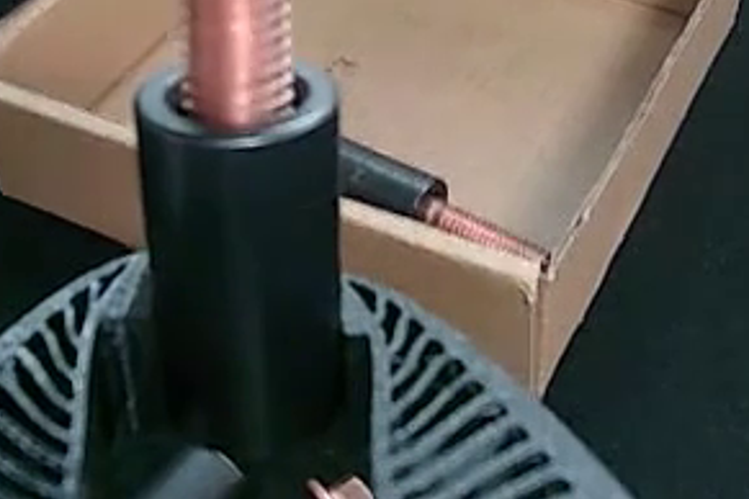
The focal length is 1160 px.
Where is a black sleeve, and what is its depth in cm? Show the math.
Location: (232, 230)
Edges: (151, 275), (339, 265)
Span in pixels = sqrt((339 - 151)^2 + (275 - 265)^2) = 188 px
Physical span: about 1.9 cm
Depth = focal length * physical span / span in pixels = 1160 * 1.9 / 188 = 11.7 cm
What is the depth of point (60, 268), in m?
0.295
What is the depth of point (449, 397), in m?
0.107
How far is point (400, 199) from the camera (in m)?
0.295
